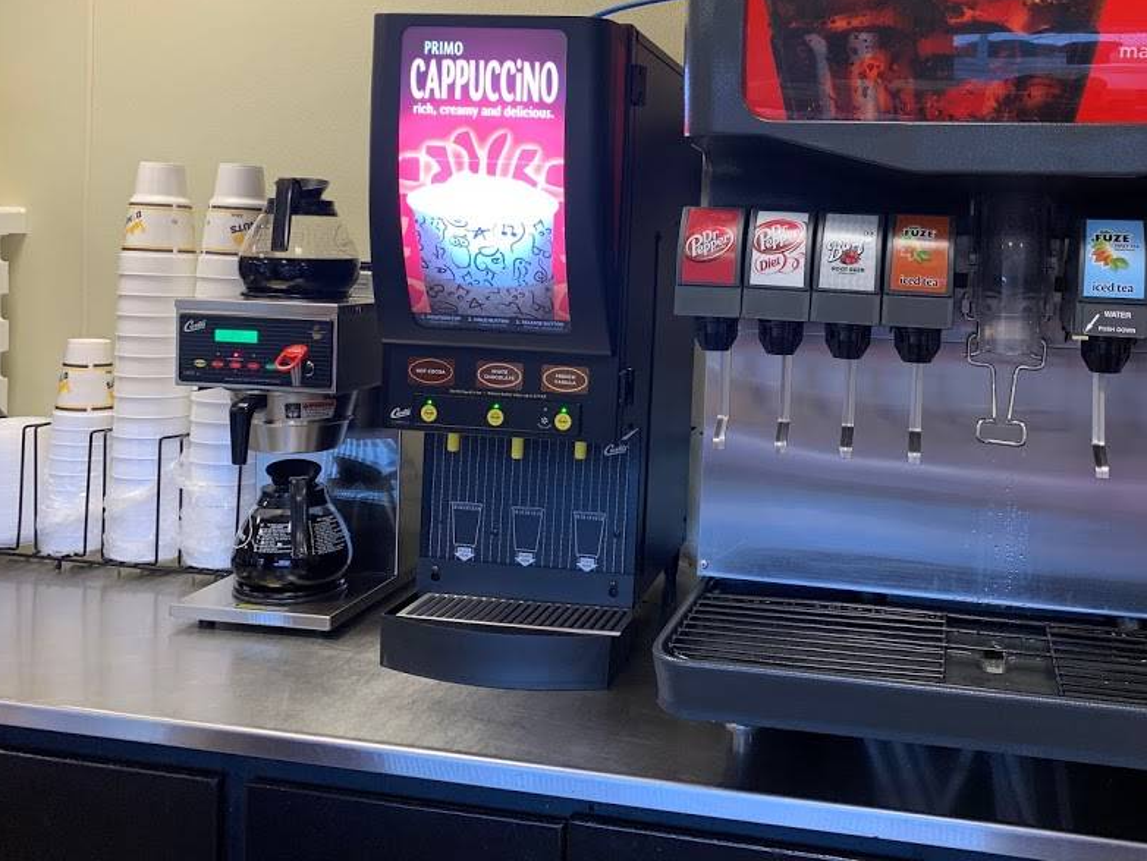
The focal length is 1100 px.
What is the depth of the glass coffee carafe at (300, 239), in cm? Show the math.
Edge pixels: (303, 177), (303, 300)
Real span ≈ 16.5 cm
Span in the image = 300 - 177 = 123 px
Distance from the camera = focal length · real span / span in the image = 1100 · 16.5 / 123 = 147.6 cm
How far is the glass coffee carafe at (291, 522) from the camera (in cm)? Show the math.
Edge pixels: (291, 458), (291, 602)
Real span ≈ 19.6 cm
Span in the image = 602 - 458 = 144 px
Distance from the camera = focal length · real span / span in the image = 1100 · 19.6 / 144 = 149.7 cm
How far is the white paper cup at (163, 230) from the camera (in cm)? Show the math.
Edge pixels: (123, 228), (195, 228)
Real span ≈ 11.0 cm
Span in the image = 195 - 123 = 72 px
Distance from the camera = focal length · real span / span in the image = 1100 · 11.0 / 72 = 168.1 cm
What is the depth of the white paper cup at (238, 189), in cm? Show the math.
Edge pixels: (212, 194), (267, 194)
Real span ≈ 8.2 cm
Span in the image = 267 - 212 = 55 px
Distance from the camera = focal length · real span / span in the image = 1100 · 8.2 / 55 = 164.0 cm
